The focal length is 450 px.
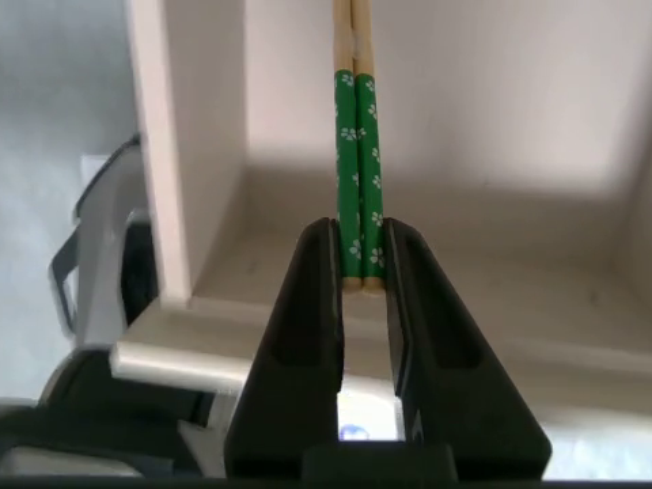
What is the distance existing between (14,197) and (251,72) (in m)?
0.799

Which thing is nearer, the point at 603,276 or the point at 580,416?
the point at 580,416

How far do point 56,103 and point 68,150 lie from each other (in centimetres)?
8.2

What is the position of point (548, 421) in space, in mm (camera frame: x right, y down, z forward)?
(128, 102, 254)

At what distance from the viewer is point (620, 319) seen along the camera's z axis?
30.5cm

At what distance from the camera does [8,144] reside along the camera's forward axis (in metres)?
0.821

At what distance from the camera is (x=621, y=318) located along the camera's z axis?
12.08 inches

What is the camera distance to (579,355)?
28.0 centimetres

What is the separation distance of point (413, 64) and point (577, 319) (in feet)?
0.690

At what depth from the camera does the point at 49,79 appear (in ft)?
2.441

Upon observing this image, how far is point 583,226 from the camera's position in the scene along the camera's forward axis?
13.79 inches

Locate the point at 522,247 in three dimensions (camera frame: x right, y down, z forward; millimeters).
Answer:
(160, 3, 362)

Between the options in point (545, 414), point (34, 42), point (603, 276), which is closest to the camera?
point (545, 414)

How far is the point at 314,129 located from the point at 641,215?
249 mm

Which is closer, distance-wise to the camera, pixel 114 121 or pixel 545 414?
pixel 545 414

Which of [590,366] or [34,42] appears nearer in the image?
[590,366]

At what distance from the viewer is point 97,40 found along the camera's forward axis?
69.5cm

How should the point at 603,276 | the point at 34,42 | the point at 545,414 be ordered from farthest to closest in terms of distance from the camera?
the point at 34,42 → the point at 603,276 → the point at 545,414

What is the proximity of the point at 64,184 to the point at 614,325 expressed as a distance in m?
0.898

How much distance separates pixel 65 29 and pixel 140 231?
1.195 ft

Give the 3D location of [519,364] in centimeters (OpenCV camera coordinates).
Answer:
(12.2, 7.6, 28.0)

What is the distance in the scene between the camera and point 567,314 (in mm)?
311

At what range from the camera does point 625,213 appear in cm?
34.0
